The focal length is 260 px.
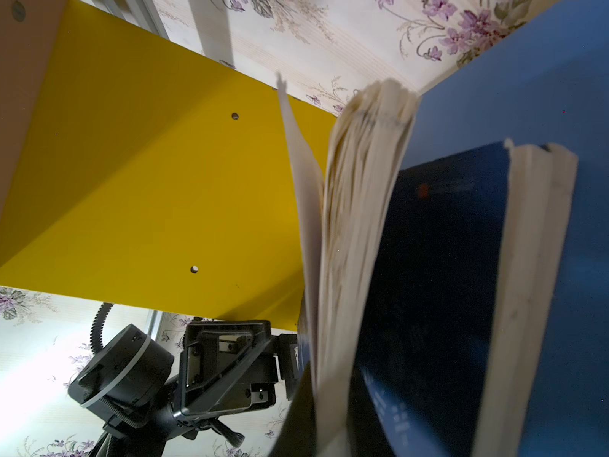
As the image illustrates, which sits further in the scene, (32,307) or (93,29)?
(32,307)

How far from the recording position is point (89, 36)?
0.206 meters

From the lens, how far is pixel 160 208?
22.0cm

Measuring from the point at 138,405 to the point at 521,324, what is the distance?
1.128 feet

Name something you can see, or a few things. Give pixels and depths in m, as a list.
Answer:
- navy paperbacks (432, 276): 0.096 m

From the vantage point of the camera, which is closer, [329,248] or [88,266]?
[329,248]

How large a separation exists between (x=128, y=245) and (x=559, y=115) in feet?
0.891

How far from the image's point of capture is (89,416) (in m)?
0.663

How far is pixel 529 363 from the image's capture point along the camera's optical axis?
75 millimetres

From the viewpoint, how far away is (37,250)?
20.5cm

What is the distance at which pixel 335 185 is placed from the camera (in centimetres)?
8.2

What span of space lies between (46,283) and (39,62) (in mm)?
146

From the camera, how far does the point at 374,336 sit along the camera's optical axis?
130mm

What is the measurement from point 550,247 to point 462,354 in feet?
0.141

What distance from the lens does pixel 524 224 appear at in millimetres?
70

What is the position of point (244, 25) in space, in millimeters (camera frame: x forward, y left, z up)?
(308, 69, 224)

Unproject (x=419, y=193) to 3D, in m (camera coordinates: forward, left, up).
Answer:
(0.108, -0.051, 0.014)

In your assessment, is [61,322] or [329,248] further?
[61,322]
